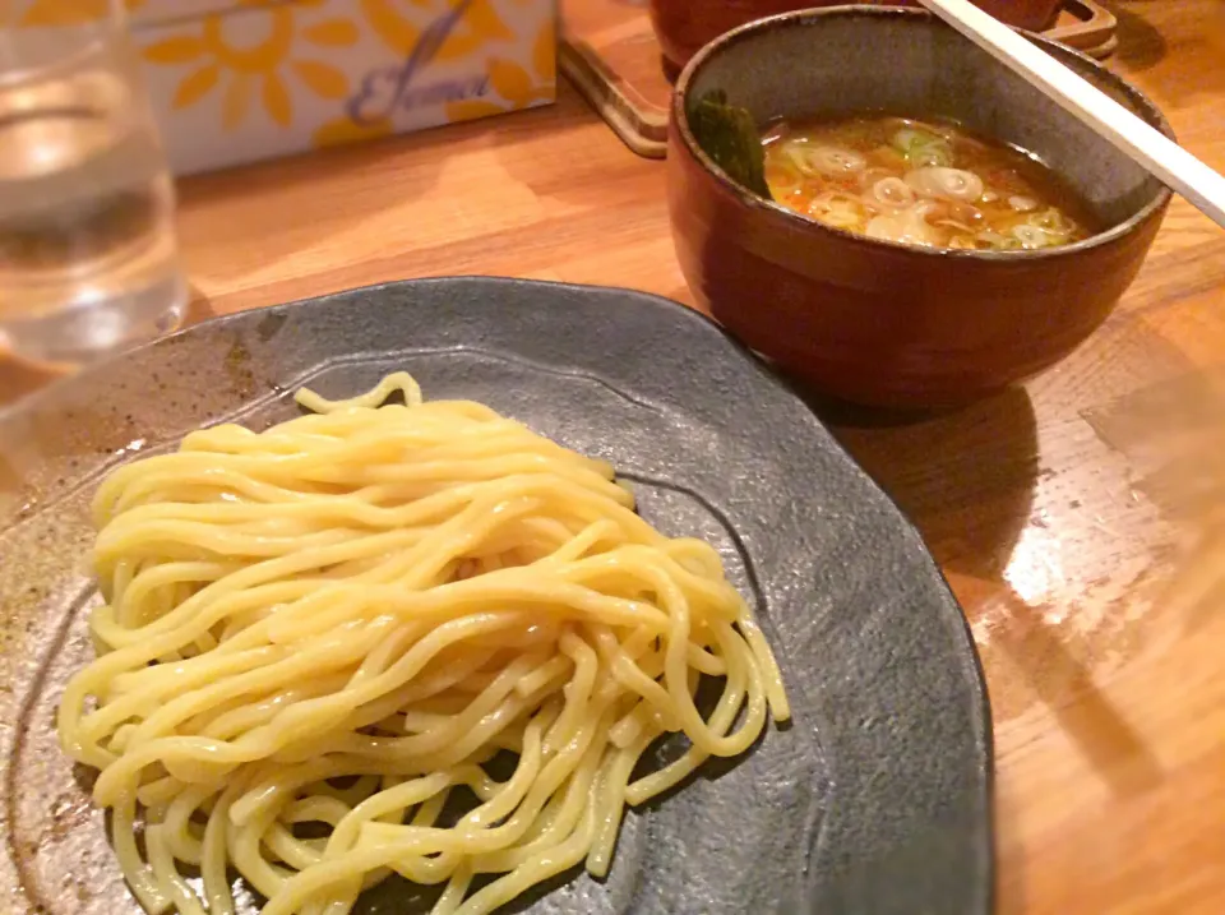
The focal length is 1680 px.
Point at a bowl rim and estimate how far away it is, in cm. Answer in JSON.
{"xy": [882, 243], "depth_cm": 41.4}
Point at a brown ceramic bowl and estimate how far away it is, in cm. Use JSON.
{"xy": [886, 282], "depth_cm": 42.0}
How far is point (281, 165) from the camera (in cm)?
58.4
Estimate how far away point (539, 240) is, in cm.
55.1
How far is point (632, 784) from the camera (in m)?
0.396
